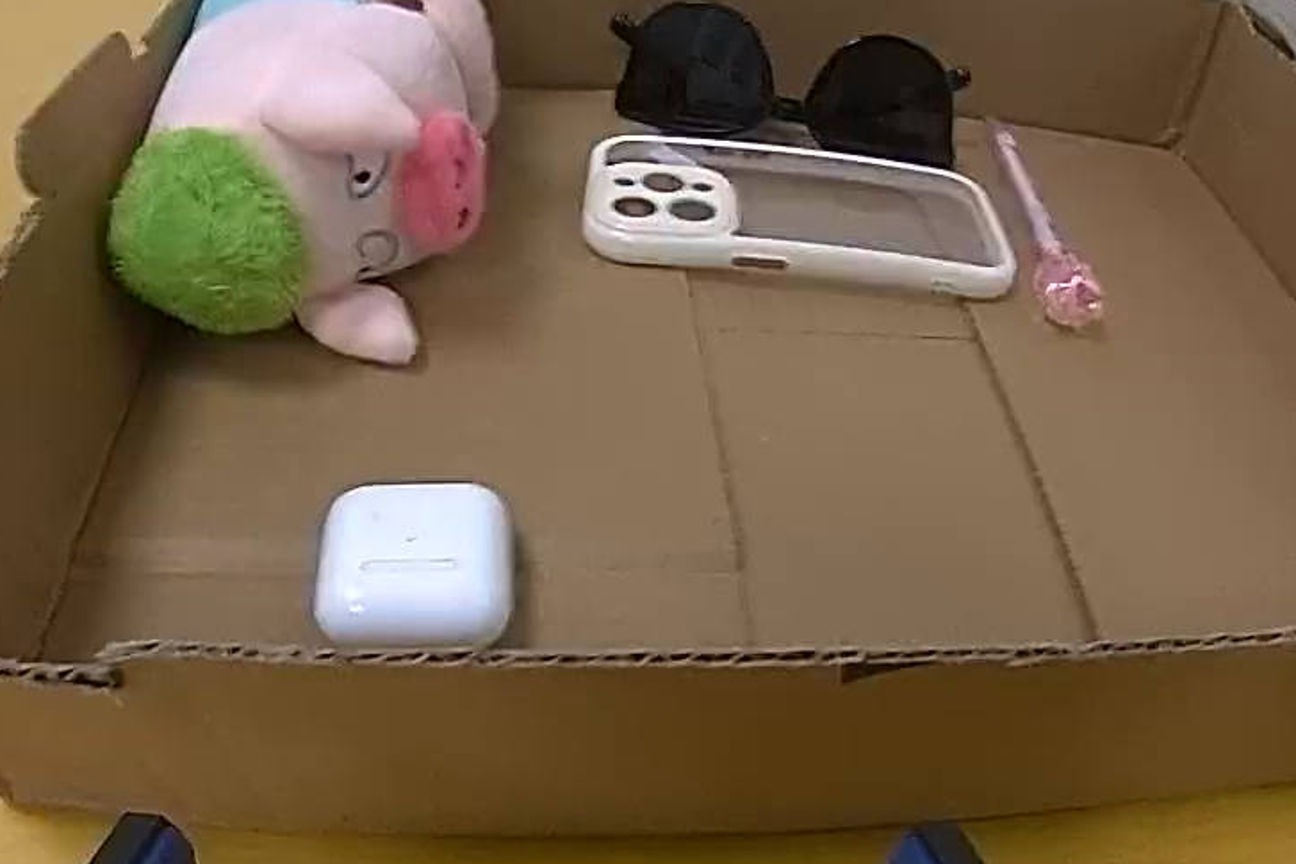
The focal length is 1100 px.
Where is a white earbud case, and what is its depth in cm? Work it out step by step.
Location: (416, 567)
Edge pixels: (316, 566), (517, 566)
Size in the image = 517 - 316 = 201 px
Real size ≈ 4.4 cm
Distance from the camera = focal length × real size / size in the image = 1100 × 4.4 / 201 = 24.1 cm
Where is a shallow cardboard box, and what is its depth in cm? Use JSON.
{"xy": [888, 745], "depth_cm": 18.2}
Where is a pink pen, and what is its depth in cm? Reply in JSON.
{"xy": [1049, 228], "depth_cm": 36.1}
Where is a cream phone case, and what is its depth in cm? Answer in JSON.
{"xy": [799, 220], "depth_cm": 36.7}
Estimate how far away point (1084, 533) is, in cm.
27.5
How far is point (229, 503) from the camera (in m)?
0.27
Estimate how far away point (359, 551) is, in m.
0.23
